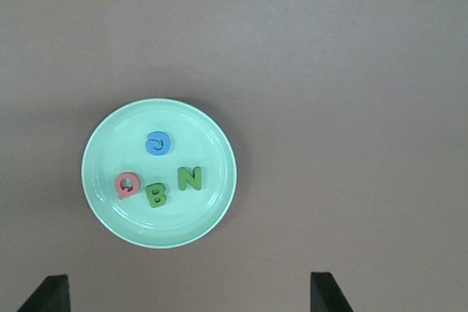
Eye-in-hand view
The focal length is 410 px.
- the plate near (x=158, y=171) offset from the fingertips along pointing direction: 38.1 cm
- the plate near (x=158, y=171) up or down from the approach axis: down
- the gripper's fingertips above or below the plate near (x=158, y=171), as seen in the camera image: below
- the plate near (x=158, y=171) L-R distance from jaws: left by 6.3 cm
